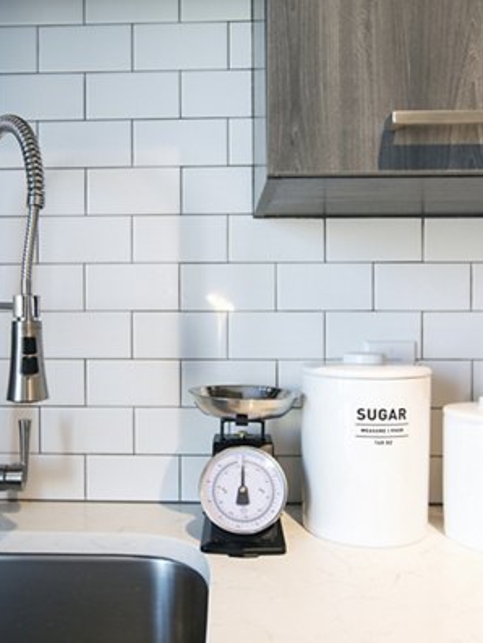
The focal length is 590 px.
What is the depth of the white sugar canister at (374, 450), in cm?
84.2
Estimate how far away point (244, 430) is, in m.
0.841
